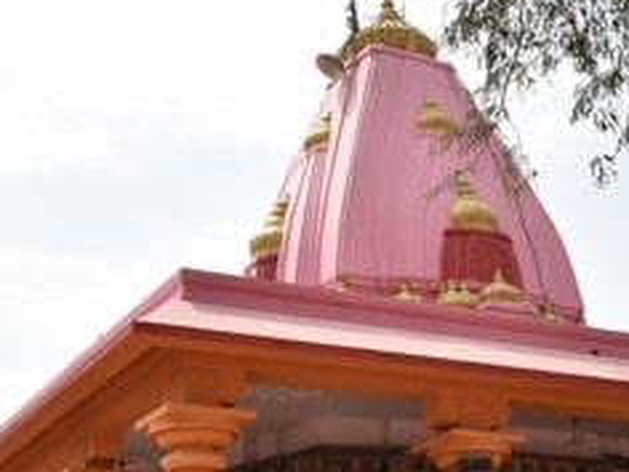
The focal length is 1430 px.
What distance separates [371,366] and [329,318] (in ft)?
1.69

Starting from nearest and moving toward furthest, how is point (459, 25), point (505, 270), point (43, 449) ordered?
1. point (459, 25)
2. point (43, 449)
3. point (505, 270)

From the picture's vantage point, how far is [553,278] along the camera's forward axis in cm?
1483

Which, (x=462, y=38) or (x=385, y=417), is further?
(x=385, y=417)

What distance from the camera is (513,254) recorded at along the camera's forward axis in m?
13.7

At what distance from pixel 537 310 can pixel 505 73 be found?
5.81 metres

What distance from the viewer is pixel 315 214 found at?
1474 cm

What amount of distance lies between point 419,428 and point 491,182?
4660 millimetres

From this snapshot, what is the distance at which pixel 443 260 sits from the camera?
13.5m

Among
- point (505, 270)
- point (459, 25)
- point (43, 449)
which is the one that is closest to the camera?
point (459, 25)

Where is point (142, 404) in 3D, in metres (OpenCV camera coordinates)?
(-1.02, 1.00, 8.51)

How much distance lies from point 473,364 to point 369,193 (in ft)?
20.0

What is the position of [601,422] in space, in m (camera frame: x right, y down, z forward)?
(2.22, 1.44, 10.88)

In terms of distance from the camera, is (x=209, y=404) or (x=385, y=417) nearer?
(x=209, y=404)

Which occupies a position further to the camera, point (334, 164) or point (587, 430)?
point (334, 164)

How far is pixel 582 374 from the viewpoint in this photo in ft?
28.9

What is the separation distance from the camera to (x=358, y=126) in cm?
1508

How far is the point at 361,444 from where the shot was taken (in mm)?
10722

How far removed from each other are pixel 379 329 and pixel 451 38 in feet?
6.22

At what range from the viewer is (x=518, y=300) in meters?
12.9

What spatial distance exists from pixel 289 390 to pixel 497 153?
17.8 ft

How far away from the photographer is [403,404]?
9.92m

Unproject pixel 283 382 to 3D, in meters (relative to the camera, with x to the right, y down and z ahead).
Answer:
(-0.18, 0.86, 8.37)
